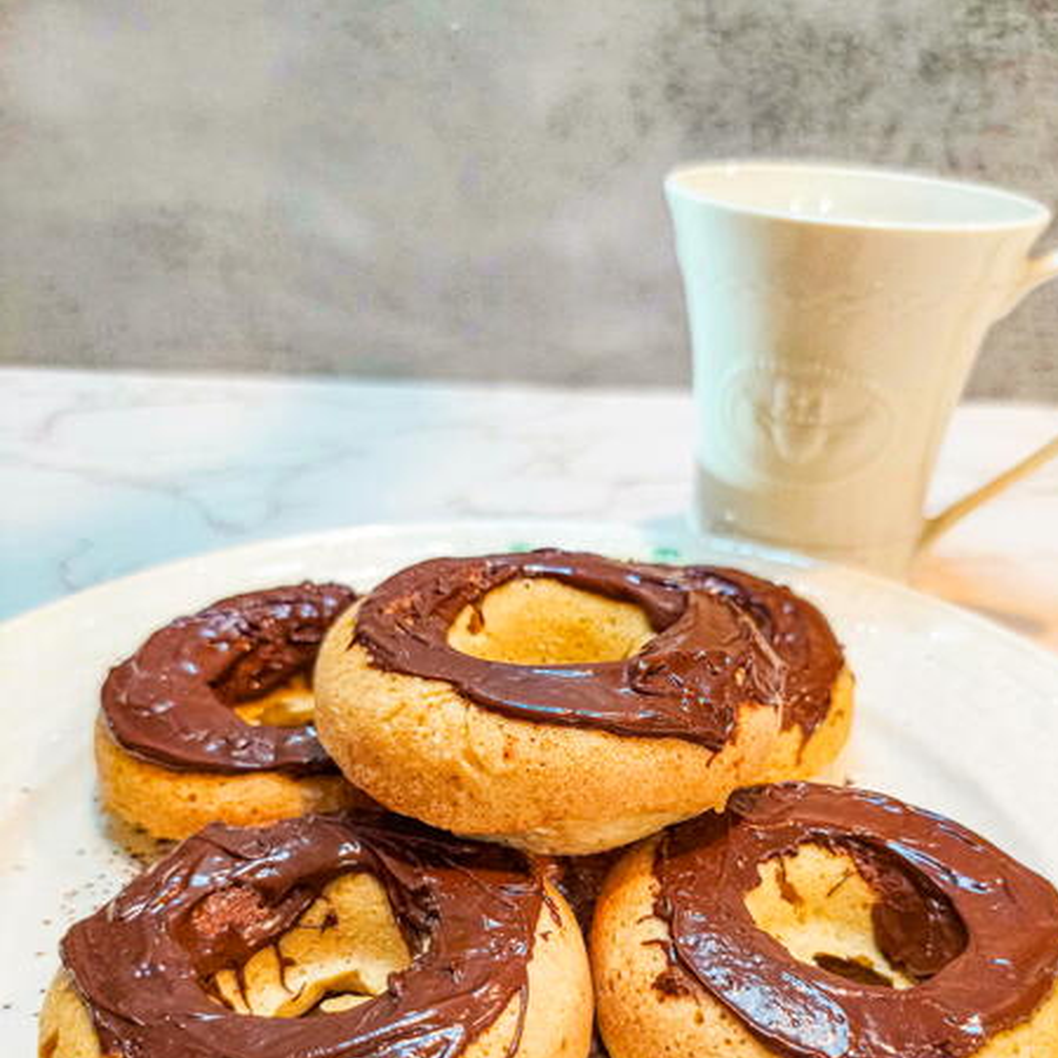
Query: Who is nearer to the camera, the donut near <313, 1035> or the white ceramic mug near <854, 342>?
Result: Should be the donut.
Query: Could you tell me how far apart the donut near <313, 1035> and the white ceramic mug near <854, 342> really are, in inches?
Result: Best guess: 7.4 inches.
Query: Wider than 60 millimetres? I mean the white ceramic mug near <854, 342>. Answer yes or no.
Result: yes
